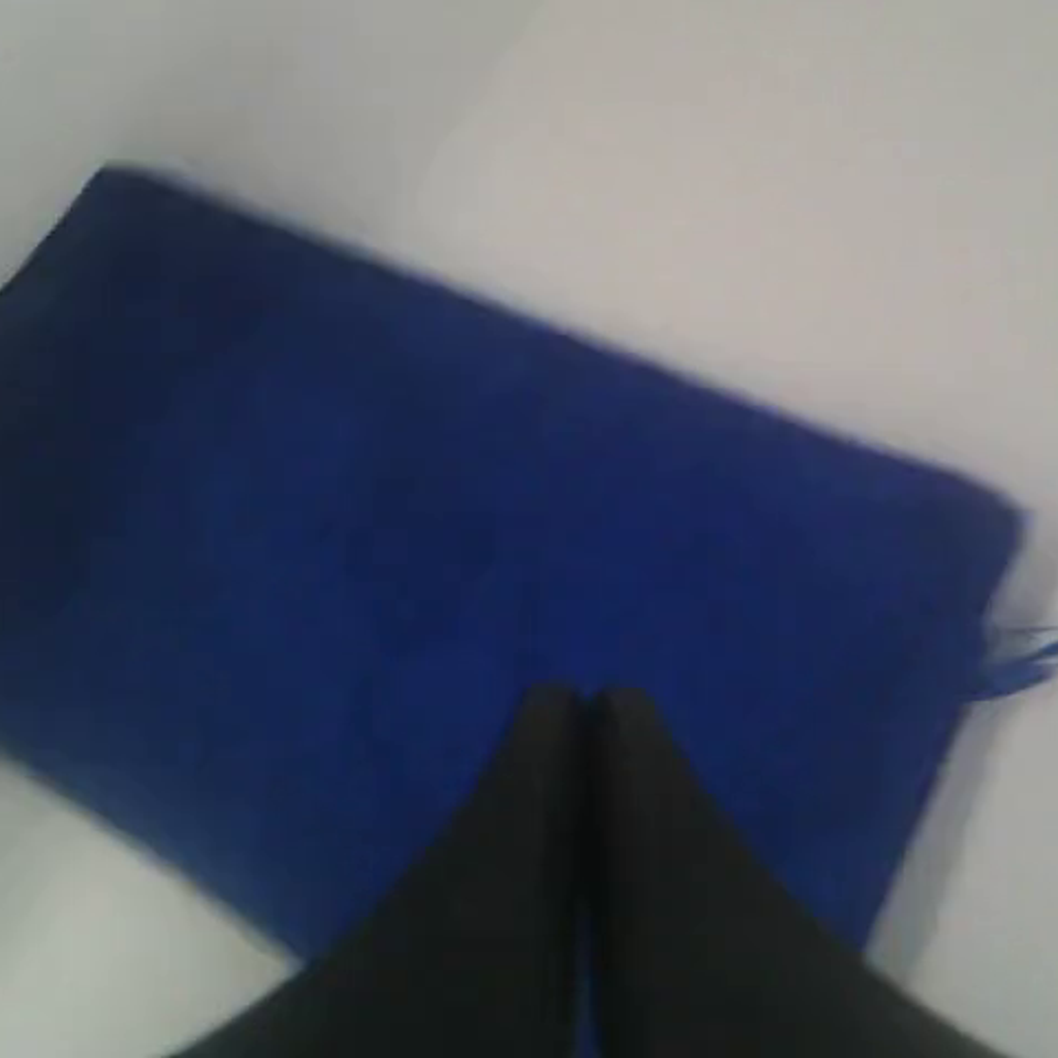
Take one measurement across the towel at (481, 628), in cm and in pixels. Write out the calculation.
Real size ≈ 14.7 cm
Edges: (385, 884), (590, 339)
Size in pixels = sqrt((590 - 385)^2 + (884 - 339)^2) = 582 px
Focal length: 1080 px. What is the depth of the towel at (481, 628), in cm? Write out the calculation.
Depth = focal length * real size / size in pixels = 1080 * 14.7 / 582 = 27.3 cm
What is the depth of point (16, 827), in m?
0.286
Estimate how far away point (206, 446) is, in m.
0.304
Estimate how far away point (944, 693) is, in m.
0.239
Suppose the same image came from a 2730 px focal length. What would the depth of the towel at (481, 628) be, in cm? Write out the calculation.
Depth = focal length * real size / size in pixels = 2730 * 14.7 / 582 = 69.0 cm
